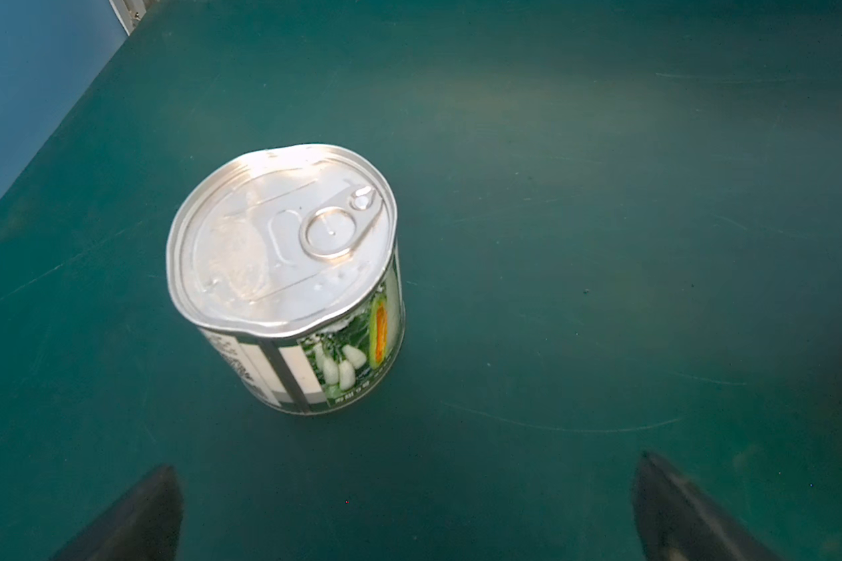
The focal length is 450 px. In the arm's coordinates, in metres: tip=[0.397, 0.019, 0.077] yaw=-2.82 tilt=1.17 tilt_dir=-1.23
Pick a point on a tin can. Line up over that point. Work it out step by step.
Tin can: at (281, 236)
Where the gripper would land: (405, 534)
Gap right in the picture ~ -0.035 m
Gap up in the picture ~ 0.063 m
Picture right, in the arm's axes = (cos(yaw), sin(yaw)) = (cos(-2.82), sin(-2.82)) = (-0.949, -0.316)
Picture up, in the arm's axes = (-sin(yaw), cos(yaw)) = (0.316, -0.949)
Move = gap right * picture right + gap up * picture up = -0.035 * (-0.949, -0.316) + 0.063 * (0.316, -0.949) = (0.053, -0.049) m
Goal = tip + move = (0.397, 0.019) + (0.053, -0.049) = (0.450, -0.030) m
Distance to move = sqrt(0.053**2 + (-0.049)**2) = 0.072 m
Already lined up (within 0.02 m)? 0.072 >= 0.02, so no
